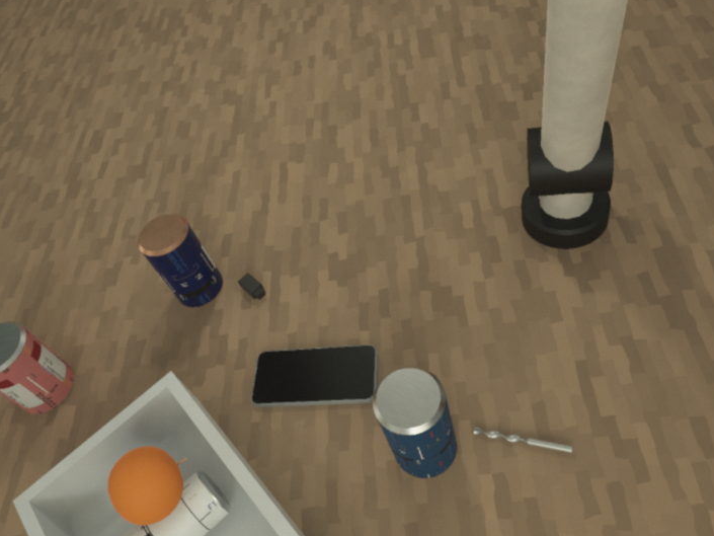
From the viewpoint of this photo, the can at 180,259 is 30 inches away.
Of point 332,124 and the phone at 315,376, the more remote from the camera is point 332,124.
Measured in 3D, the distance from the phone at 315,376 to point 332,124 is 18 inches.
